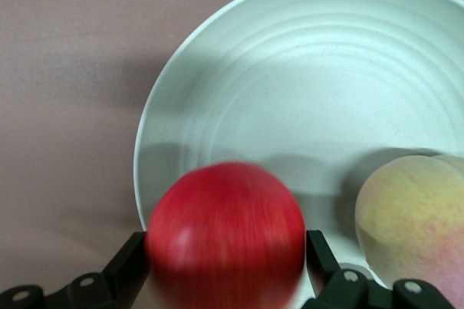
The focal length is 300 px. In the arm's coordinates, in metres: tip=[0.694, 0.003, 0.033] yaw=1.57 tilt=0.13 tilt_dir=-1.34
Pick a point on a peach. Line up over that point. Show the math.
Peach: pixel (423, 210)
Going straight down, the gripper lands at: (227, 238)
Error right in the image ≈ 0.090 m
Error up in the image ≈ 0.029 m
Image right, in the arm's axes = (cos(yaw), sin(yaw)) = (cos(1.57), sin(1.57)) = (0.001, 1.000)
Image up, in the arm's axes = (-sin(yaw), cos(yaw)) = (-1.000, 0.001)
Move = error right · image right + error up · image up = 0.090 · (0.001, 1.000) + 0.029 · (-1.000, 0.001) = (-0.029, 0.090) m
Target = tip + move = (0.694, 0.003) + (-0.029, 0.090) = (0.665, 0.093) m
Distance to move = √((-0.029)² + 0.090²) = 0.095 m
Lined up already (within 0.02 m)? 0.095 ≥ 0.02, so no
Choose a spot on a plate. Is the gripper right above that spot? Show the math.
Plate: pixel (331, 73)
Going straight down, the gripper lands at: (227, 238)
Error right in the image ≈ 0.058 m
Error up in the image ≈ 0.090 m
Image right, in the arm's axes = (cos(yaw), sin(yaw)) = (cos(1.57), sin(1.57)) = (0.001, 1.000)
Image up, in the arm's axes = (-sin(yaw), cos(yaw)) = (-1.000, 0.001)
Move = error right · image right + error up · image up = 0.058 · (0.001, 1.000) + 0.090 · (-1.000, 0.001) = (-0.090, 0.058) m
Target = tip + move = (0.694, 0.003) + (-0.090, 0.058) = (0.604, 0.061) m
Distance to move = √((-0.090)² + 0.058²) = 0.107 m
Lined up (within 0.02 m)? 0.107 ≥ 0.02, so no
